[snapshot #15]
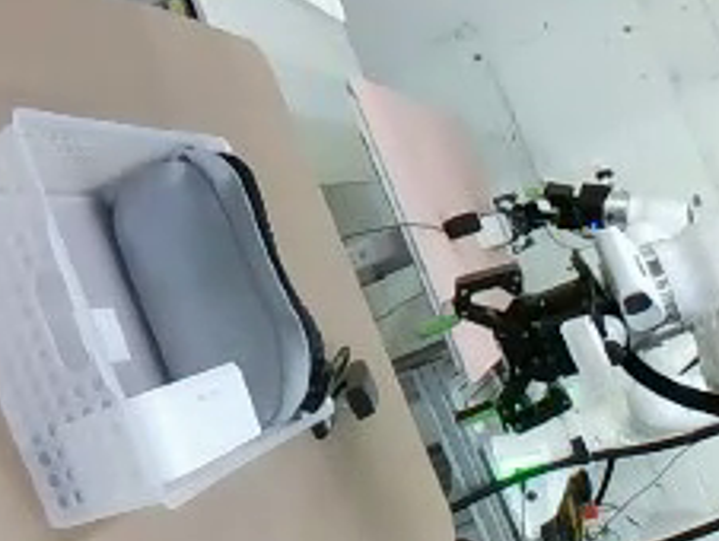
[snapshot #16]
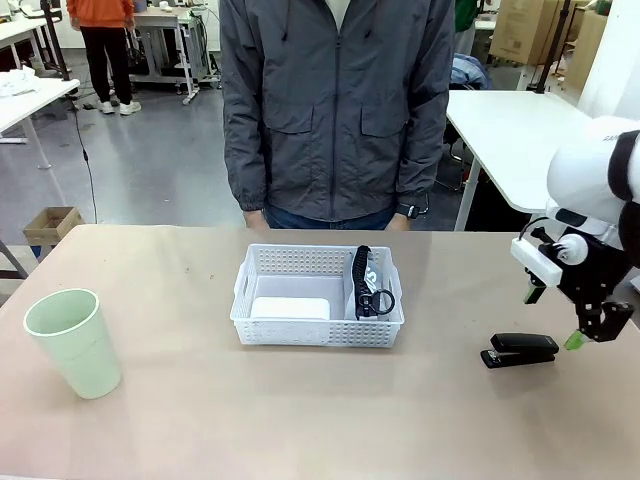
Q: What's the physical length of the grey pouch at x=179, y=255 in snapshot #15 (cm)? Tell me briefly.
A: My estimate is 18.8 cm.
